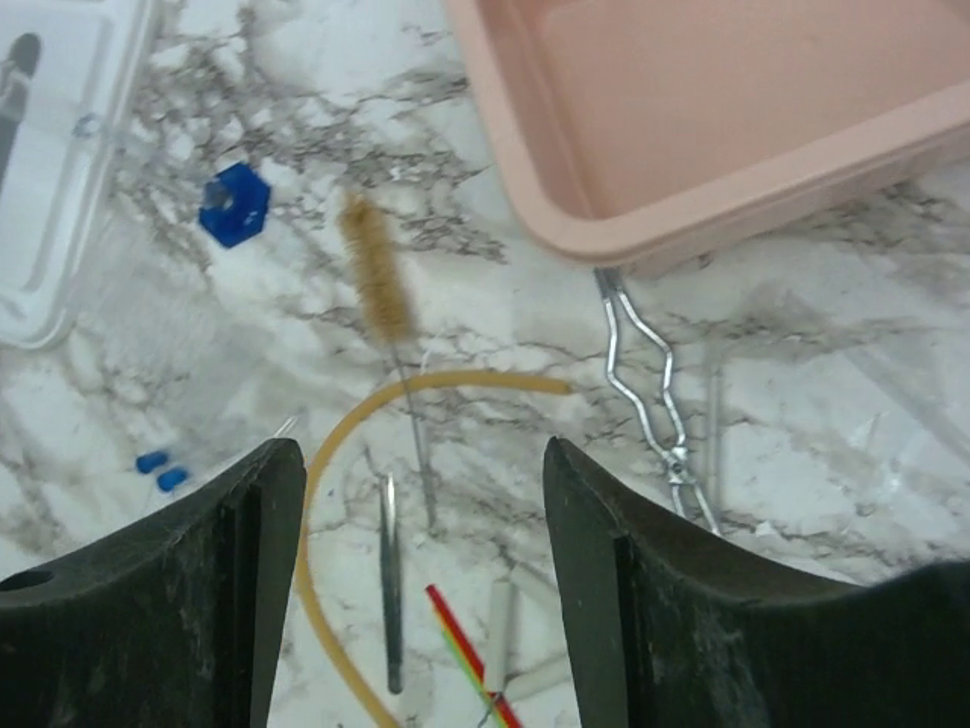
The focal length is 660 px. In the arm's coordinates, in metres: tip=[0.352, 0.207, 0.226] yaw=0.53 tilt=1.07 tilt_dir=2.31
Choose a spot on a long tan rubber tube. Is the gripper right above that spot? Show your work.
Long tan rubber tube: at (475, 378)
Where the gripper would land: (577, 462)
Offset right in the image ≈ -0.055 m
Offset up in the image ≈ 0.047 m
Image right, in the arm's axes = (cos(yaw), sin(yaw)) = (cos(0.53), sin(0.53)) = (0.863, 0.506)
Image up, in the arm's axes = (-sin(yaw), cos(yaw)) = (-0.506, 0.863)
Move = offset right × image right + offset up × image up = -0.055 × (0.863, 0.506) + 0.047 × (-0.506, 0.863) = (-0.071, 0.013) m
Goal = tip + move = (0.352, 0.207) + (-0.071, 0.013) = (0.281, 0.220) m
Distance to move = √((-0.071)² + 0.013²) = 0.072 m
Lined up (within 0.02 m)? 0.072 ≥ 0.02, so no
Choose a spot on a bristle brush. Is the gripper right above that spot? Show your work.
Bristle brush: at (362, 223)
Where the gripper would land: (577, 462)
Offset right in the image ≈ -0.112 m
Offset up in the image ≈ 0.137 m
Image right, in the arm's axes = (cos(yaw), sin(yaw)) = (cos(0.53), sin(0.53)) = (0.863, 0.506)
Image up, in the arm's axes = (-sin(yaw), cos(yaw)) = (-0.506, 0.863)
Move = offset right × image right + offset up × image up = -0.112 × (0.863, 0.506) + 0.137 × (-0.506, 0.863) = (-0.166, 0.062) m
Goal = tip + move = (0.352, 0.207) + (-0.166, 0.062) = (0.186, 0.269) m
Distance to move = √((-0.166)² + 0.062²) = 0.177 m
Lined up (within 0.02 m)? 0.177 ≥ 0.02, so no
